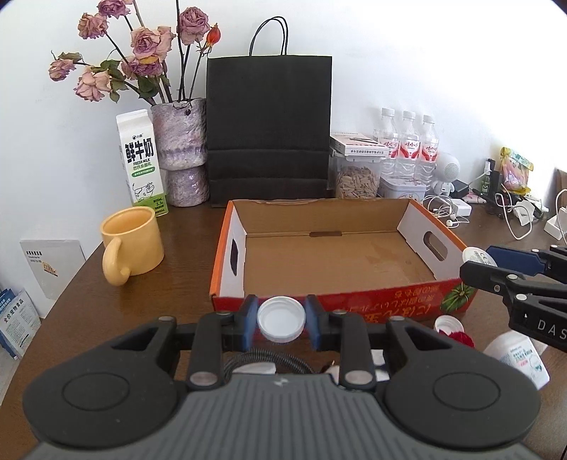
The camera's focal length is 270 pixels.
Would it be accurate to say the vase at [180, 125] is farther from the camera than the white bottle cap at [280, 315]?
A: no
B: yes
B
Working rightmost-first in the camera view, which should be grasped before the other, the vase or the white bottle cap at [280, 315]?
A: the white bottle cap
B: the vase
A
Would a gripper moving from the white bottle cap at [280, 315] to the vase need to go rightward in the frame?
A: no
B: yes
A
If this image were a map with north pointing up, which of the white bottle cap at [280, 315] or the vase would lie further north?
A: the white bottle cap
B: the vase
B
Which way should the milk carton at [134, 125] slide to get farther from the centre of the photo, right or left?
A: right
B: left
B
Which of the white bottle cap at [280, 315] or the vase has the larger y coordinate if y increases upward in the image?
A: the white bottle cap
B: the vase
B
